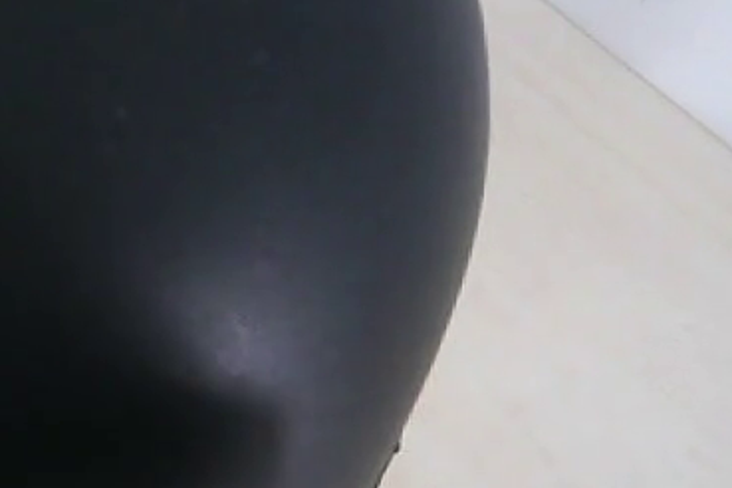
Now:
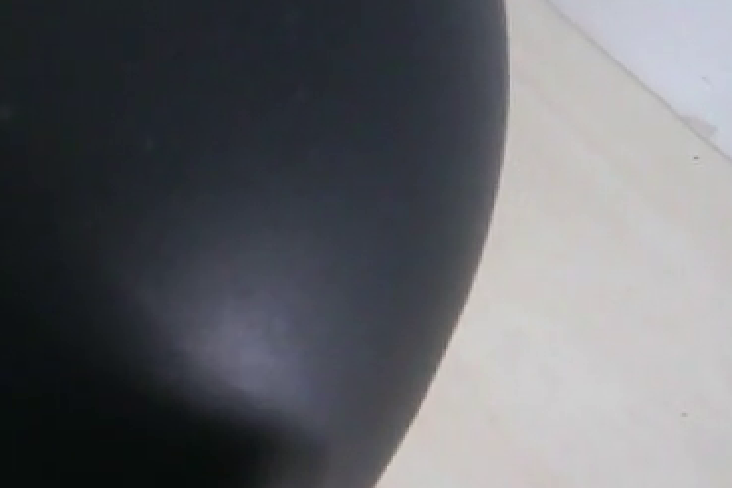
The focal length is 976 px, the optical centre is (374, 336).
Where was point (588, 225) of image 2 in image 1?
[642, 261]
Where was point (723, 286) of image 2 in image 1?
out of view
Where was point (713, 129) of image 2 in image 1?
out of view
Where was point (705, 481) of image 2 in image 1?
out of view
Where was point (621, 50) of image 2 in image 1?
[675, 88]
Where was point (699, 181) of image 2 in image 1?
out of view
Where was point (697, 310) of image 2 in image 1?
out of view
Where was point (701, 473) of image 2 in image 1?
out of view
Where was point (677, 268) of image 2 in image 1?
out of view
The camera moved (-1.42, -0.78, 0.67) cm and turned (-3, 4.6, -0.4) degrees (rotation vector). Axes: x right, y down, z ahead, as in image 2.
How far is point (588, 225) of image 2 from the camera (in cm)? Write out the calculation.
Same point in image 1: (642, 261)
Lens distortion: small
With the camera's turn undone = (642, 261) rotated by (3, -4.6, 0.4) degrees = (561, 213)
Shift in x = 561 - 588 = -27 px
Pixels from centre = 561 - 374 = 187 px
Depth = (focal length * move right - pixels from centre * move ahead) / shift = (976 * (-1.42) - 187 * 0.67) / (-27) = (-1385.92 - 125.29) / (-27) = -1511.21 / (-27) = 56.0 cm
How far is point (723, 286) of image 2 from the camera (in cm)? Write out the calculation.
Same point in image 1: out of view, so can't triangulate
Depth: about 57.1 cm
